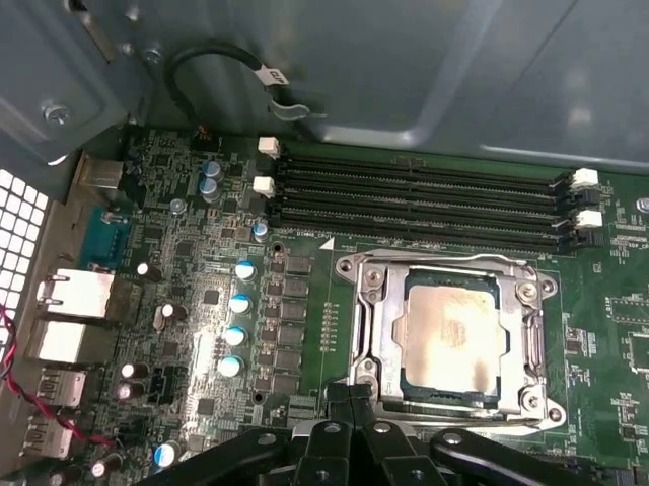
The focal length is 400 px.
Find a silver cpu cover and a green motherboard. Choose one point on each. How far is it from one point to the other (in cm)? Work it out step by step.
Silver cpu cover: at (447, 343), depth ≈ 17.0 cm
Green motherboard: at (598, 314), depth ≈ 18.3 cm
Offset in the image plane ≈ 7.5 cm
Depth offset = 18.3 − 17.0 = 1.3 cm
Straight-line distance = √(offset in the image plane² + depth offset²) = √(7.5² + 1.3²) = 7.6 cm
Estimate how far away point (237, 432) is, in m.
0.165
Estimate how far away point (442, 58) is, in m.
0.146
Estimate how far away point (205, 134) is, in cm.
18.7
